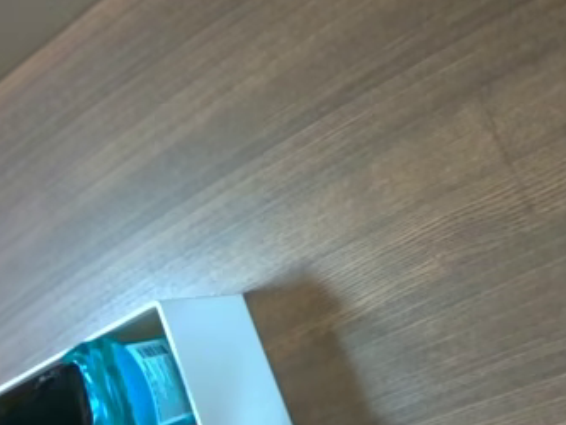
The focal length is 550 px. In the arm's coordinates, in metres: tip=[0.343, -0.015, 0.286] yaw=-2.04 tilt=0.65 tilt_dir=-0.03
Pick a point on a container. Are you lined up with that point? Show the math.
Container: pixel (228, 379)
Spot straight below the gripper: (504, 303)
Gap right in the image ≈ -0.182 m
Gap up in the image ≈ -0.053 m
Image right, in the arm's axes = (cos(yaw), sin(yaw)) = (cos(-2.04), sin(-2.04)) = (-0.452, -0.892)
Image up, in the arm's axes = (-sin(yaw), cos(yaw)) = (0.892, -0.452)
Move = gap right × image right + gap up × image up = -0.182 × (-0.452, -0.892) + (-0.053) × (0.892, -0.452) = (0.035, 0.186) m
Target = tip + move = (0.343, -0.015) + (0.035, 0.186) = (0.378, 0.171) m
Distance to move = √(0.035² + 0.186²) = 0.189 m
Lined up (within 0.02 m)? 0.189 ≥ 0.02, so no
